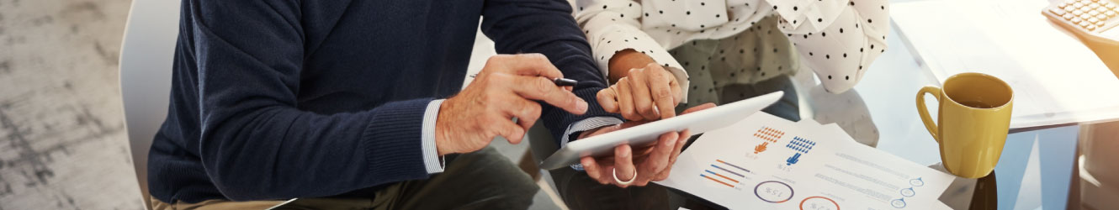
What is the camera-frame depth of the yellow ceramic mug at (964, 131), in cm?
103.2
